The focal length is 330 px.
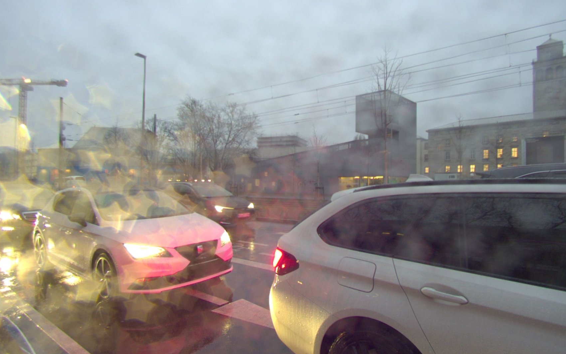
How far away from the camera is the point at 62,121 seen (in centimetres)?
3428

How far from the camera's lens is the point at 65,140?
30537 mm

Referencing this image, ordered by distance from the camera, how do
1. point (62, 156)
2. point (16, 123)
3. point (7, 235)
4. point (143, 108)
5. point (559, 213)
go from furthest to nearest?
point (16, 123) → point (62, 156) → point (143, 108) → point (7, 235) → point (559, 213)

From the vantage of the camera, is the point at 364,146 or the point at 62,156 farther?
the point at 364,146

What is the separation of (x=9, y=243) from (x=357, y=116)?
41384mm

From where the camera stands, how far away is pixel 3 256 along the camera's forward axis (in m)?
8.75

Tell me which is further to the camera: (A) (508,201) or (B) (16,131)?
(B) (16,131)

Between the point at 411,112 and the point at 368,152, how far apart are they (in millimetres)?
9911

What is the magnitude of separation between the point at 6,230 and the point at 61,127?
30168 millimetres

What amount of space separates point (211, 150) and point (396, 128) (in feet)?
124

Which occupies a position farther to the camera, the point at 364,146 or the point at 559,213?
the point at 364,146

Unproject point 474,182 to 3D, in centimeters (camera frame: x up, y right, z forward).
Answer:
(-3, 107, 182)

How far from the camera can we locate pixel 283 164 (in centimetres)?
5452

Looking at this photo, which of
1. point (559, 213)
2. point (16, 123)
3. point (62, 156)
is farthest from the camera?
point (16, 123)

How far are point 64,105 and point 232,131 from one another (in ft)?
146

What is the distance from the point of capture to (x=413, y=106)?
158 ft

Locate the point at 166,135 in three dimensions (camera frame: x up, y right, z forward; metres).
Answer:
(7.90, -22.40, 64.76)

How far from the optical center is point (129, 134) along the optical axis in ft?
238

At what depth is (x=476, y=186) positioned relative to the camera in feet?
5.87

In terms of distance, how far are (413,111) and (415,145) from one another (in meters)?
4.88

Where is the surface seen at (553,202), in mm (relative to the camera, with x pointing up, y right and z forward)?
(-121, 1306, 1573)

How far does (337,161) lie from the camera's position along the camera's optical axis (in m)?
47.2

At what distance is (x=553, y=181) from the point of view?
157cm
